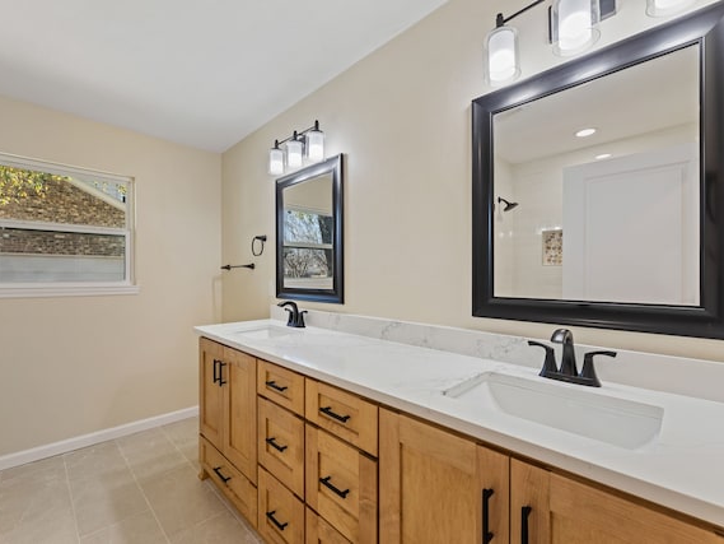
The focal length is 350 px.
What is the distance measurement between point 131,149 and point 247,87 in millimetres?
1259

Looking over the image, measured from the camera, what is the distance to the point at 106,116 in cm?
247

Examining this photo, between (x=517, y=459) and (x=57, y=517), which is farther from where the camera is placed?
(x=57, y=517)

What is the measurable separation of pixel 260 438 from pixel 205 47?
194 centimetres

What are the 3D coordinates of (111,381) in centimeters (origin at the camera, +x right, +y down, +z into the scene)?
(-191, 84, 262)

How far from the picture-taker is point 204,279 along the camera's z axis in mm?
3150

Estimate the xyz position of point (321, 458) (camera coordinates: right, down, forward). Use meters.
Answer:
(-0.14, 0.65, 1.21)

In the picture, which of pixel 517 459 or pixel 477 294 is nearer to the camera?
pixel 517 459

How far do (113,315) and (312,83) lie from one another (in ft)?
7.38

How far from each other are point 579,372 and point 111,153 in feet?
10.6

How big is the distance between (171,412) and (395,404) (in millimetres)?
2744

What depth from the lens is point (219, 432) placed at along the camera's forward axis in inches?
74.1

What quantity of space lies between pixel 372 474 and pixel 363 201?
131 cm

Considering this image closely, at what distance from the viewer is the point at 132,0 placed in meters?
1.46

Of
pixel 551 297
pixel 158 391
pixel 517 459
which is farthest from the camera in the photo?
pixel 158 391

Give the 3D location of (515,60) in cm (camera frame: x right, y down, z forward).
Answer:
(54, -74, 122)

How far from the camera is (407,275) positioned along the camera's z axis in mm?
1666

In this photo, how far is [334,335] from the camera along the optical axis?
74.3 inches

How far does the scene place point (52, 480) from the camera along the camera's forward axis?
6.78 ft

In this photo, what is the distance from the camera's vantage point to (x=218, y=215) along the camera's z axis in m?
3.25

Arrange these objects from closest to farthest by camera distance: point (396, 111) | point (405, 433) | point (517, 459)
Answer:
point (517, 459)
point (405, 433)
point (396, 111)

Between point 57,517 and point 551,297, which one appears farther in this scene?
point 57,517

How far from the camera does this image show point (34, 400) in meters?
2.31
